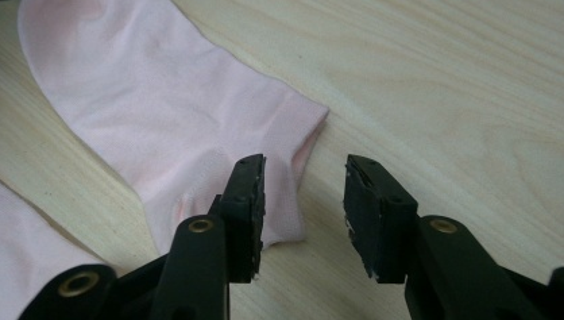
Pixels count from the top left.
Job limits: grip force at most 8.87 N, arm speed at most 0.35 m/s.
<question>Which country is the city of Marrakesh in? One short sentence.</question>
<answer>Marrakesh is in Morocco.</answer>
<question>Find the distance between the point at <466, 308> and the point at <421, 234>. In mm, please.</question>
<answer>21</answer>
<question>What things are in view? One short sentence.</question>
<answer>Two pieces of pale pink fabric that look like socks lie on a light wood-grain surface, with black gripper jaws in front.</answer>
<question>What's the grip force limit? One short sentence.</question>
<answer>The grip force limit is 8.87 N.</answer>
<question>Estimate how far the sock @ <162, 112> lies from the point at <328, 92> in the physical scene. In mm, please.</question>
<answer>83</answer>
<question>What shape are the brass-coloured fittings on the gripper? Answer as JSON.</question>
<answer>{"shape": "round"}</answer>
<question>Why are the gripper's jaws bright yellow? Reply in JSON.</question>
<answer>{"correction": "The gripper's jaws are black, not bright yellow."}</answer>
